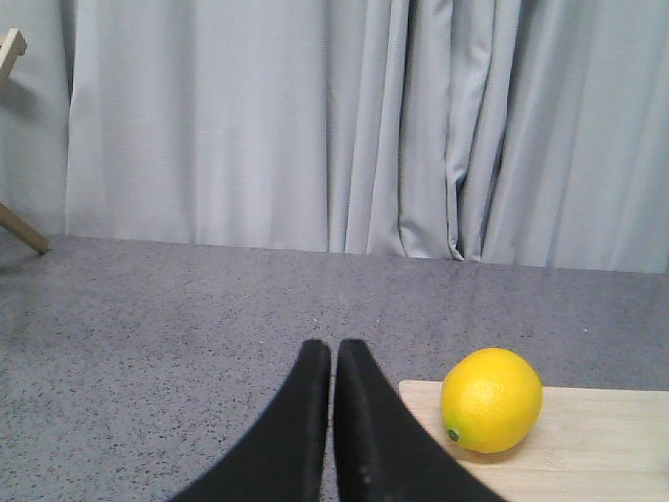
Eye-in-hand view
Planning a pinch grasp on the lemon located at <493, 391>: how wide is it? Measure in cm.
7.1
